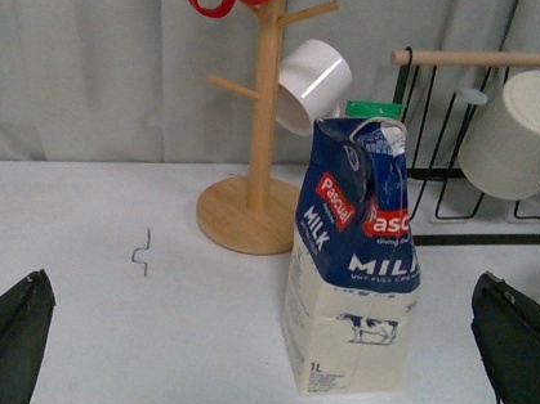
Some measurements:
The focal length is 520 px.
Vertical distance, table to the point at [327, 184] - 15.1cm
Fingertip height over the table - 26.1cm
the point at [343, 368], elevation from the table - 3.2cm
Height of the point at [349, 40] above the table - 16.9cm
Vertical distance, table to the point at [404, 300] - 10.1cm
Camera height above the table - 33.3cm
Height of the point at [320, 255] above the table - 12.0cm
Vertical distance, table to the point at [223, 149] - 2.4cm
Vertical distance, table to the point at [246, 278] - 0.0cm
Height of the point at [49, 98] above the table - 9.6cm
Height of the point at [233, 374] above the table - 0.0cm
